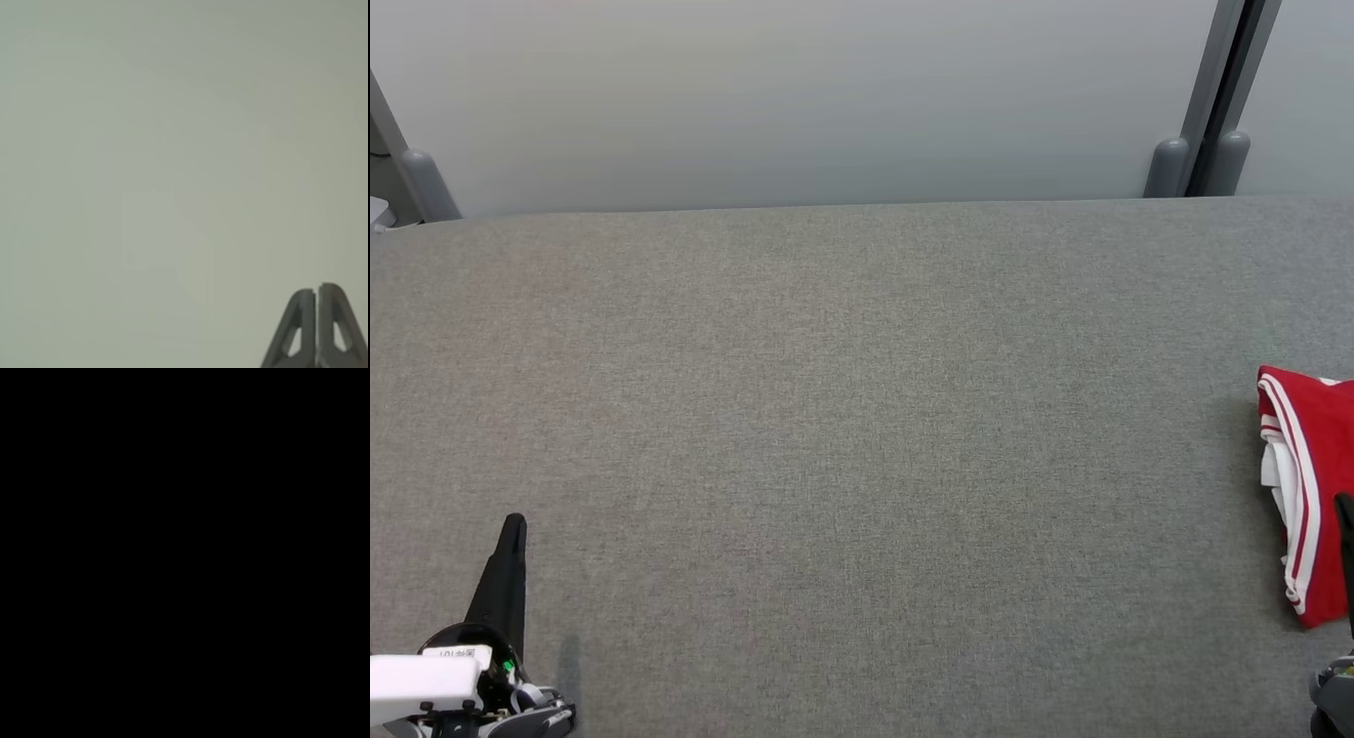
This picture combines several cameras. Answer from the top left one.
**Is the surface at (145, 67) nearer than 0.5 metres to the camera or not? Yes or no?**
No.

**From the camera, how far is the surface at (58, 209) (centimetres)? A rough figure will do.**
The depth is 90 centimetres.

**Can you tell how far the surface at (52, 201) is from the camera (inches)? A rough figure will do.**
The depth is 35 inches.

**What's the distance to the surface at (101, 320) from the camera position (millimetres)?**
Its depth is about 966 millimetres.

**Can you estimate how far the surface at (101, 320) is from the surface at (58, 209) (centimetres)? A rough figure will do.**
It comes to 26 centimetres.

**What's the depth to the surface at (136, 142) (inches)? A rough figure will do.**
About 32 inches.

